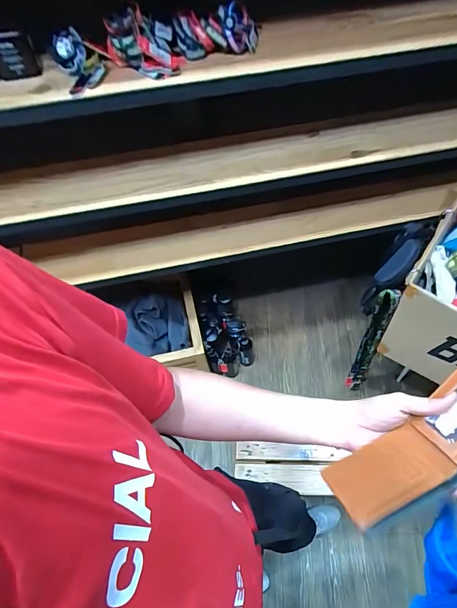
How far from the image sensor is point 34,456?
0.20 meters

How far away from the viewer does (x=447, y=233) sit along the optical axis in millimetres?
1104

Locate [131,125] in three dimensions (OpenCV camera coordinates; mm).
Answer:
(-227, -407, 1153)

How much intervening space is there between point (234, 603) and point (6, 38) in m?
0.97

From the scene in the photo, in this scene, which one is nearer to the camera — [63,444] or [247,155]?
[63,444]

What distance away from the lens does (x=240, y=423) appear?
436 mm

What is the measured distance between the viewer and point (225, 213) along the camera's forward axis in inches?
53.36

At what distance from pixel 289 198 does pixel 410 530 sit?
1.22 metres

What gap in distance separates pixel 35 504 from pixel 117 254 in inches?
44.28

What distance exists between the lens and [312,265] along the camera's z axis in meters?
1.82

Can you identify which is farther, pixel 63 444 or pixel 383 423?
pixel 383 423

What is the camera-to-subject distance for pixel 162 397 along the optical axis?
15.79 inches

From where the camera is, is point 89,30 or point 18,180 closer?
point 89,30

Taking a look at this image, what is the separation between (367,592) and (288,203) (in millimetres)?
1366

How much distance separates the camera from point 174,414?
441 millimetres

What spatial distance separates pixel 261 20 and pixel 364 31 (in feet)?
0.69

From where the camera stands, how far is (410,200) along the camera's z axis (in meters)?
1.28

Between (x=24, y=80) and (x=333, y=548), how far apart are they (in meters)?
1.52

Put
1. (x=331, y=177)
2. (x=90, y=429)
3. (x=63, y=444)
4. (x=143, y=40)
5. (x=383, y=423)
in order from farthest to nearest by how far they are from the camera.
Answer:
(x=331, y=177) → (x=143, y=40) → (x=383, y=423) → (x=90, y=429) → (x=63, y=444)

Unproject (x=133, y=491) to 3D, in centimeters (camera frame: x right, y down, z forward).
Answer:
(-6.5, 13.1, 24.2)

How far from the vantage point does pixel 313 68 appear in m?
0.89

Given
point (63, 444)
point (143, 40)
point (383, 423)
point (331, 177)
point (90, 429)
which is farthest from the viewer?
point (331, 177)

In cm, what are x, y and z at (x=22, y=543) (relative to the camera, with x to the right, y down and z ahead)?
(-10.2, 11.9, 17.3)
